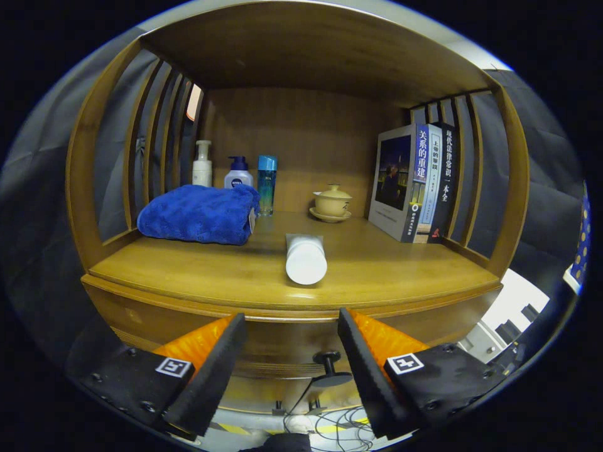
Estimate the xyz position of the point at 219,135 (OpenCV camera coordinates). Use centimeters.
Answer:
(-20.2, -26.3, 44.2)

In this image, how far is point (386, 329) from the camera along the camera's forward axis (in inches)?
4.12

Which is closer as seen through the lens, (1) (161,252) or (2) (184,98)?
(1) (161,252)

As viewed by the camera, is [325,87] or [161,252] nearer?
[161,252]

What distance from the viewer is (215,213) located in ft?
0.847

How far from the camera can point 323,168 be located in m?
0.494

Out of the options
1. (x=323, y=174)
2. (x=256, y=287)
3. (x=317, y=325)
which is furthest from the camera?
(x=323, y=174)

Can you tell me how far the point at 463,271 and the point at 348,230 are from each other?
0.233 metres

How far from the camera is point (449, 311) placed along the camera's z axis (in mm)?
161

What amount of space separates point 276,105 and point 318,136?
142mm

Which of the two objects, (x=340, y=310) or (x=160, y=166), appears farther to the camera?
(x=160, y=166)

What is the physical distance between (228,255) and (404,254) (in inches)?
9.99

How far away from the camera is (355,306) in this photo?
6.57 inches

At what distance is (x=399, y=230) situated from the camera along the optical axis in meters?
0.354

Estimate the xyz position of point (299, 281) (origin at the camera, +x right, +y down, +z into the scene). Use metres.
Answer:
(-0.002, 0.059, 0.186)

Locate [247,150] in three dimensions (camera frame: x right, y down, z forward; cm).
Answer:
(-12.9, -21.3, 46.3)

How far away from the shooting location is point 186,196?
0.994 ft

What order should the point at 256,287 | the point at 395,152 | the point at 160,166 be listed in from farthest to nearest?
the point at 395,152 > the point at 160,166 > the point at 256,287

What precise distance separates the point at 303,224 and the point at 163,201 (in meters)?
0.265

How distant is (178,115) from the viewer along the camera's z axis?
30.1cm

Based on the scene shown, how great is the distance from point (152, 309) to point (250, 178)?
1.199 feet

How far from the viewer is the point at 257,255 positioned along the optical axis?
0.250 m

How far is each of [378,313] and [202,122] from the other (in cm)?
57.0
